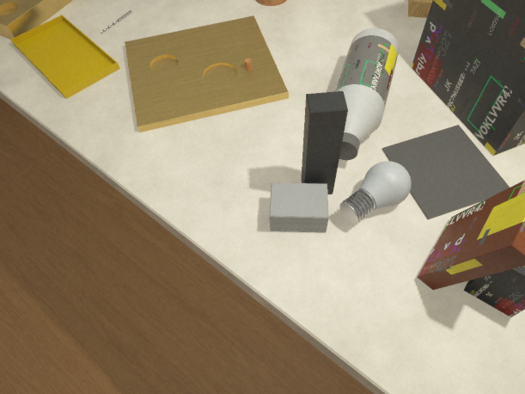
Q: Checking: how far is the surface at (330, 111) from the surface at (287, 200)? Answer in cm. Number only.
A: 10
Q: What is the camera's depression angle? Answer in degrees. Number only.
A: 57
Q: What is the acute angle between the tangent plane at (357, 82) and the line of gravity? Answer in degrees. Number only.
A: 81
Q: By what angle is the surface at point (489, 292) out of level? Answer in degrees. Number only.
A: 90
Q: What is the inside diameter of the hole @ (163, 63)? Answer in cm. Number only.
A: 4
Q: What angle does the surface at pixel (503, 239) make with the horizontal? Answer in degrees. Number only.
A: 71
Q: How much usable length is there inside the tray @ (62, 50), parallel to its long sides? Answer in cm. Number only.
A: 16
